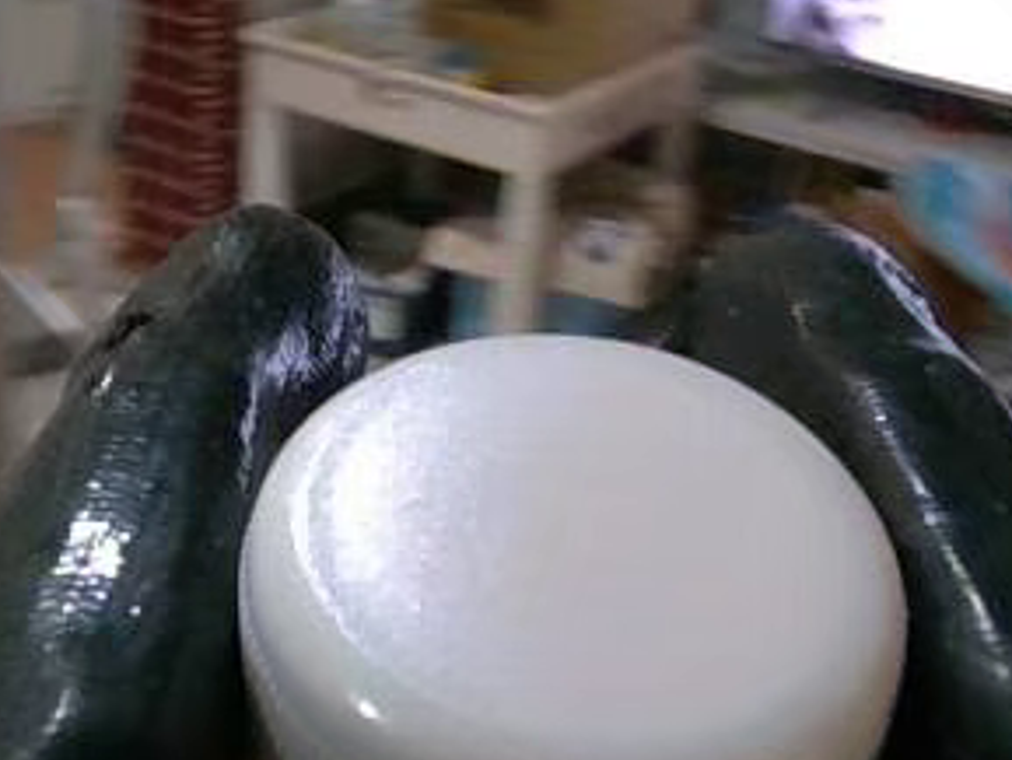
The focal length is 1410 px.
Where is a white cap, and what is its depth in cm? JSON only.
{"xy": [576, 611], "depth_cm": 6.0}
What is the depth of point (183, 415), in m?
0.07
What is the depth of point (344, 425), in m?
0.07
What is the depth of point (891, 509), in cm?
6.6
